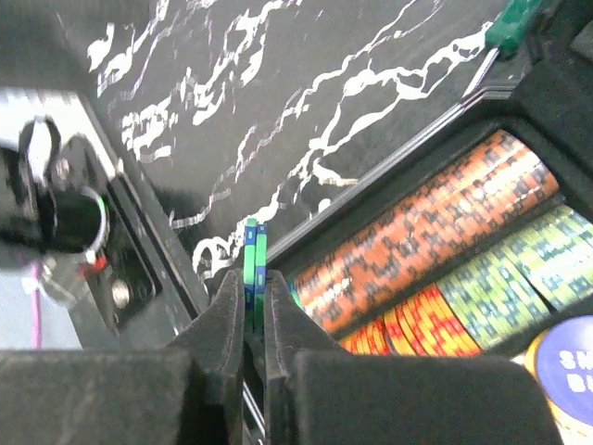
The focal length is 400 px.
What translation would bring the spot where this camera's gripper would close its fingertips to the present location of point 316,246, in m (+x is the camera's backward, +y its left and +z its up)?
(-0.092, -0.027, 0.007)

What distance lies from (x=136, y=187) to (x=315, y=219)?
0.203 meters

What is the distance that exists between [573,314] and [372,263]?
0.298ft

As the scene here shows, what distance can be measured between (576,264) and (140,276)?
0.987 ft

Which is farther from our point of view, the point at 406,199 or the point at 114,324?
the point at 114,324

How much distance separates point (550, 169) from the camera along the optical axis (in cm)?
19.4

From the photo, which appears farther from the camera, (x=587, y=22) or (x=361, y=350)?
(x=361, y=350)

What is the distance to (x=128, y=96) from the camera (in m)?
0.368

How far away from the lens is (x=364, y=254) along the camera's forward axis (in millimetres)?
217

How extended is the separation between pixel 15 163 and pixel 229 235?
163mm

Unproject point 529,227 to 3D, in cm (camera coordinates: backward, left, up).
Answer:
(-19.7, -10.8, -0.2)

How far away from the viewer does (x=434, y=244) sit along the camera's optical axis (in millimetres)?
206

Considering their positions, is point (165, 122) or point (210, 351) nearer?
point (210, 351)

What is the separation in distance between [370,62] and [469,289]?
6.39 inches

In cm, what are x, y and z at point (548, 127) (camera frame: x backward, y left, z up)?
(-18.5, -11.0, 4.2)

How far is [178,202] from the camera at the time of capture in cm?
33.1

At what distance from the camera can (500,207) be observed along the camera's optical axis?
0.197 meters

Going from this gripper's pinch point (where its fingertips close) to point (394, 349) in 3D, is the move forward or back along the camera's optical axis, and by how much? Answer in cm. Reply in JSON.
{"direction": "forward", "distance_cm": 5.8}

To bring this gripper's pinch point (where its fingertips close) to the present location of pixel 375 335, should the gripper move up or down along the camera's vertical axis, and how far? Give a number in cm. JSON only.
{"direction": "down", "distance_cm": 3.9}

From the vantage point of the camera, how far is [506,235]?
0.205 metres

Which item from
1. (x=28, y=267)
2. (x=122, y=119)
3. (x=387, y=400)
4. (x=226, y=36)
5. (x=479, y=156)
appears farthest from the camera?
(x=122, y=119)

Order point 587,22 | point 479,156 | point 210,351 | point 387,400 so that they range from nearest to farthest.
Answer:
point 387,400 → point 210,351 → point 587,22 → point 479,156

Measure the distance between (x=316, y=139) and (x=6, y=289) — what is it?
393 millimetres

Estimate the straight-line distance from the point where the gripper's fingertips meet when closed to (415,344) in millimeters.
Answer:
99

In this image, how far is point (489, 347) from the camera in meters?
0.201

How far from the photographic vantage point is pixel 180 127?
337mm

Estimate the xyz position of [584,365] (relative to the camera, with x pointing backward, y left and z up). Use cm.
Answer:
(-18.6, -12.6, -6.3)
